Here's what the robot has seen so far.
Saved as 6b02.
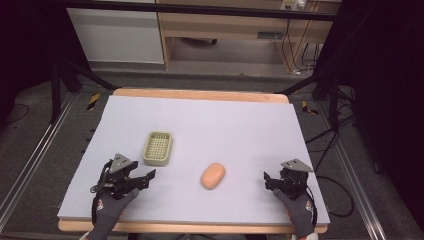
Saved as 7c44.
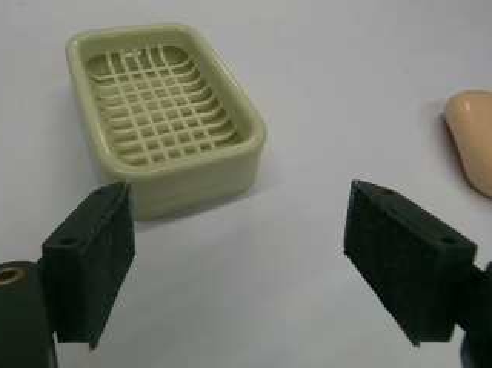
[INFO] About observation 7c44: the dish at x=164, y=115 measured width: 8.4 cm
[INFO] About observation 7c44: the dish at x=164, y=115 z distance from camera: 18.8 cm
